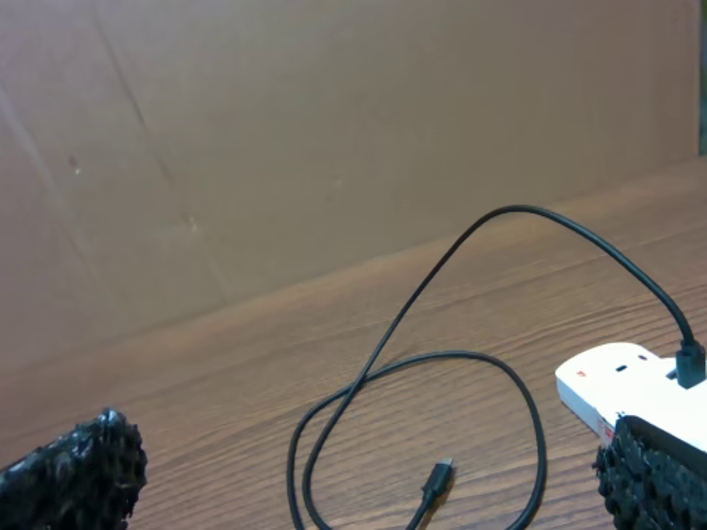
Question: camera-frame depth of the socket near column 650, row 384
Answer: 25.7 centimetres

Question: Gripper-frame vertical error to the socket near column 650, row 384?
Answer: 9.6 centimetres down

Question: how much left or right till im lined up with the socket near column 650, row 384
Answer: 14.5 centimetres to the right

